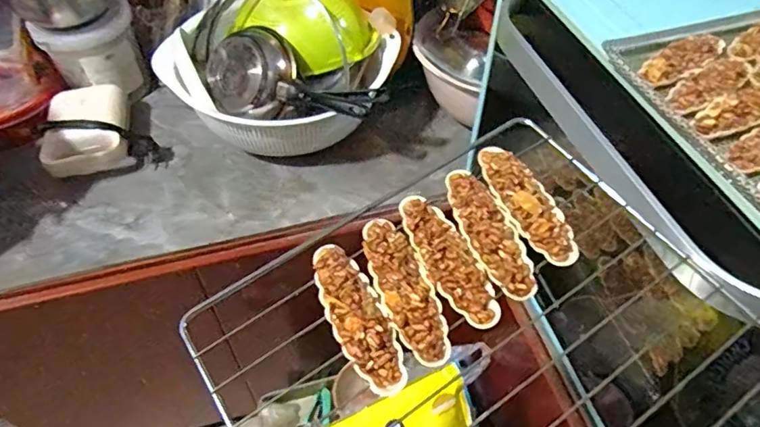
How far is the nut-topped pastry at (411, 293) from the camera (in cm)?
33.1
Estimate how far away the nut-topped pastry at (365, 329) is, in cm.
32.3
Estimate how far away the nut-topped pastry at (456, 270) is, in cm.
34.1
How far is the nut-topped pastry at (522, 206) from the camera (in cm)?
36.3
